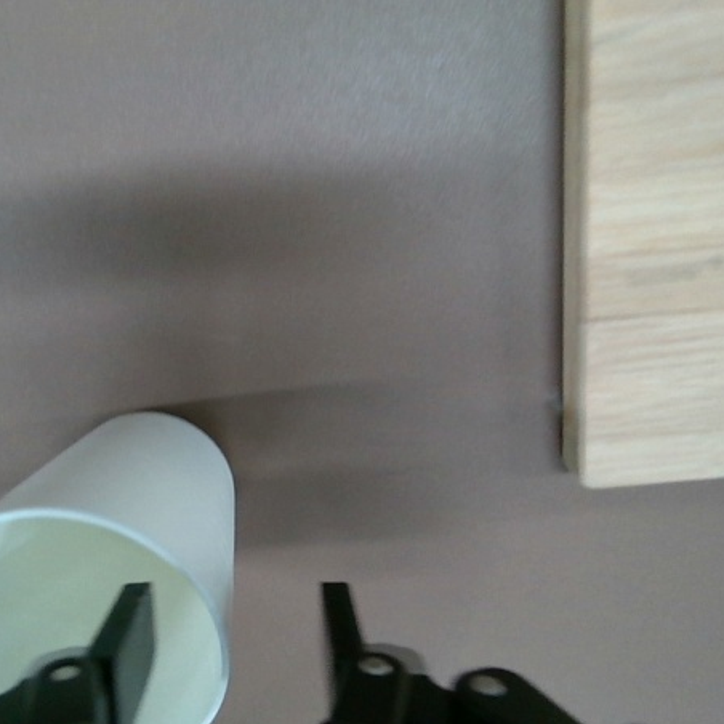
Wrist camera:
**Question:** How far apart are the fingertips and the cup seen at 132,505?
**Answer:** 1.8 inches

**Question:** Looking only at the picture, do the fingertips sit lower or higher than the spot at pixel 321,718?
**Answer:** higher

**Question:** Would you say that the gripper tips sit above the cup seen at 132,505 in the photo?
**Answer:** no

